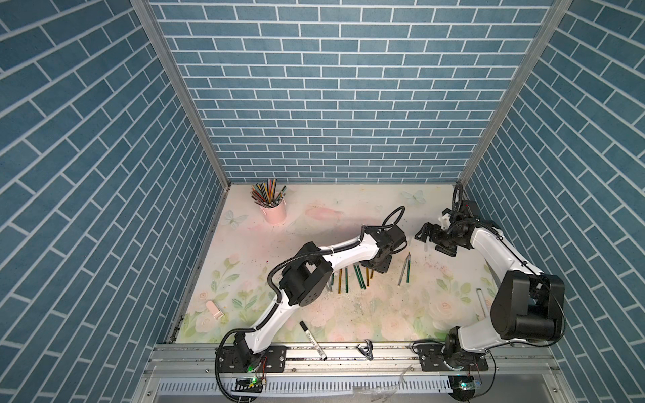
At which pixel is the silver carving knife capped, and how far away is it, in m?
(400, 279), 0.919 m
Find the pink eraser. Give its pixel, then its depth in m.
(216, 312), 0.815 m
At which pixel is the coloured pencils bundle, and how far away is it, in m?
(264, 192), 1.000 m
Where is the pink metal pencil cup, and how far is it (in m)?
(276, 215), 1.024 m
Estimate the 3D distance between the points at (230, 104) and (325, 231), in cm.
62.4
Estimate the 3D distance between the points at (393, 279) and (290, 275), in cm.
48.0
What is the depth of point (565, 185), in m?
0.71
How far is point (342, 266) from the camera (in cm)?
61.4
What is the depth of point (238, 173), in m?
1.23
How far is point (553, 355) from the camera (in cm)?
76.1
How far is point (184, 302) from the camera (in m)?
0.92
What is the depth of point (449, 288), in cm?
90.2
